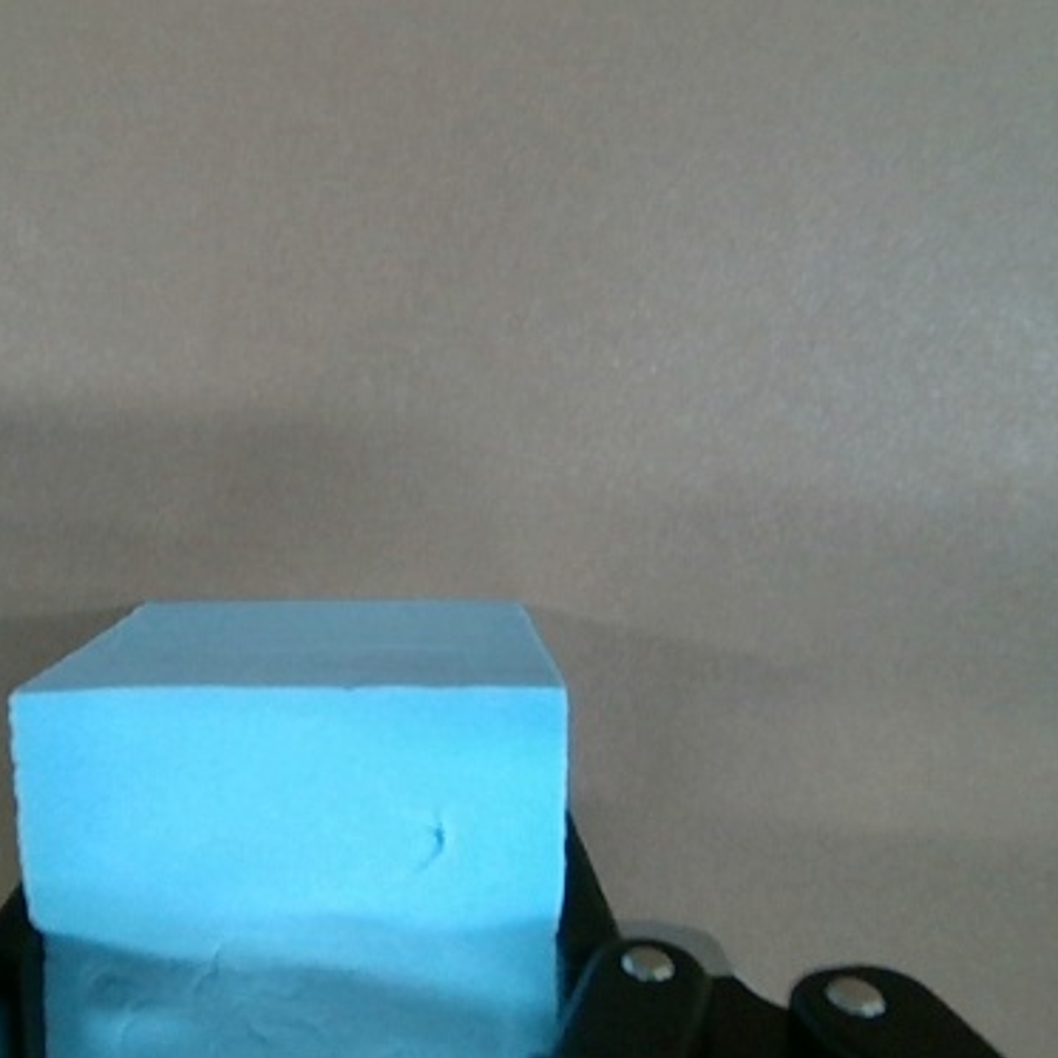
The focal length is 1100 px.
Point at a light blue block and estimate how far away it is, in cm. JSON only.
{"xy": [290, 809], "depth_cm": 11.4}
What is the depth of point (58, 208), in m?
0.174
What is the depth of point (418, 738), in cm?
11.3
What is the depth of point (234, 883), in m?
0.115
